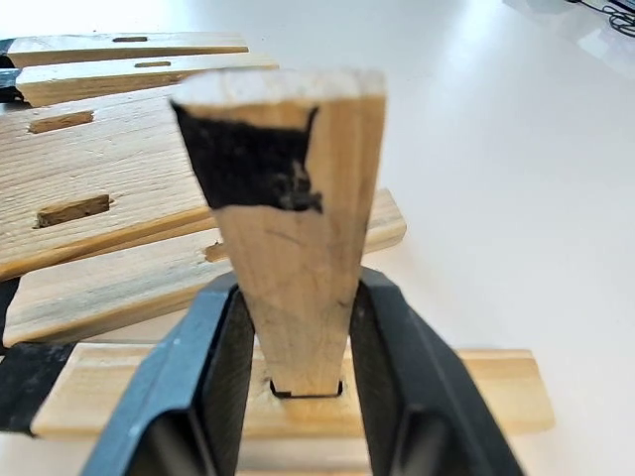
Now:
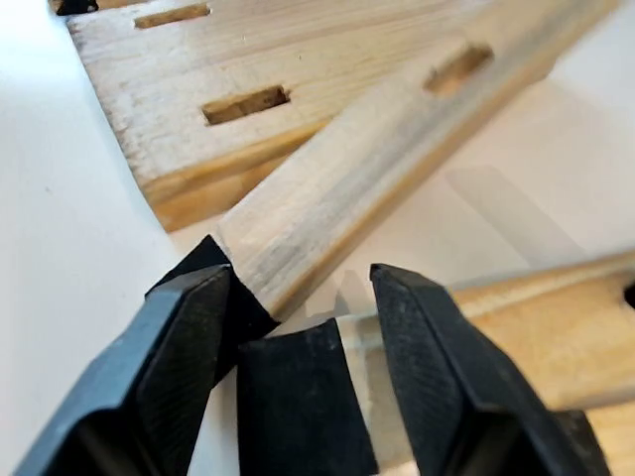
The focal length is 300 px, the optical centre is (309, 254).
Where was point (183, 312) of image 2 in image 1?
on the gripper
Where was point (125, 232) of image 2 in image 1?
out of view
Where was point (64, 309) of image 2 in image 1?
out of view
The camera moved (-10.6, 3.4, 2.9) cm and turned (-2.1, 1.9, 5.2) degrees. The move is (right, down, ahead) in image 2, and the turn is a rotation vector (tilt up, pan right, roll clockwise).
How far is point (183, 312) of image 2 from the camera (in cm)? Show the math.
Match in image 1: it moves with the camera, so can't triangulate
Depth ≈ 6.9 cm
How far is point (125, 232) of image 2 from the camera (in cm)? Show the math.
Match in image 1: out of view, so can't triangulate
Depth ≈ 12.3 cm
